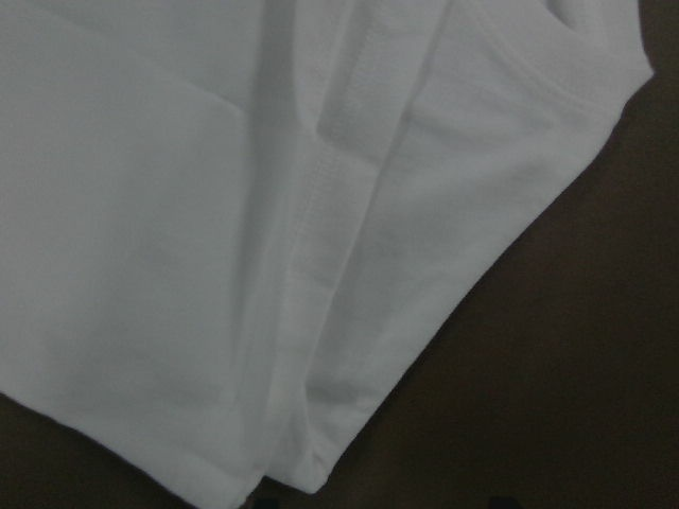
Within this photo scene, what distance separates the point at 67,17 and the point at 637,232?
0.753 ft

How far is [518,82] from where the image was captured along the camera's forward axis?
0.622 feet

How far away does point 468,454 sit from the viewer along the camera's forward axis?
0.191 m

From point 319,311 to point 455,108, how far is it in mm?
93

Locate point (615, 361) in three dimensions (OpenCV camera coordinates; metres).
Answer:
(0.111, 0.044, 0.198)

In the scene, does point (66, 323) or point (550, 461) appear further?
point (550, 461)

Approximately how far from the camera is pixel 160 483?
169mm

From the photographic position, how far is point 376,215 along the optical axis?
0.603ft

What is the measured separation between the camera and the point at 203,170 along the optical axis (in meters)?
0.175

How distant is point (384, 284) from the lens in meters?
0.184

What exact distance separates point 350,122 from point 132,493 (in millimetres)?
155

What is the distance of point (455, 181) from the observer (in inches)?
7.38

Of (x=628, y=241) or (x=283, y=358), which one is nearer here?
(x=283, y=358)

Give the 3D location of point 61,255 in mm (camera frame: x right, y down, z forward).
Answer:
(-96, 1, 169)

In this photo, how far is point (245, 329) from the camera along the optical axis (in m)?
0.172

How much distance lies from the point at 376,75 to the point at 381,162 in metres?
0.032

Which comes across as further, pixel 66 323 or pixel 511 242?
pixel 511 242

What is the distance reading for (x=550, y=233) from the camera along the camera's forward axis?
0.639 feet

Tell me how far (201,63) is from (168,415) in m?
0.124

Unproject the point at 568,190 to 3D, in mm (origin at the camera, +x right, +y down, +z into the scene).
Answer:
(91, -25, 196)

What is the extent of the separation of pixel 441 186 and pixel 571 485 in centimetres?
13.1
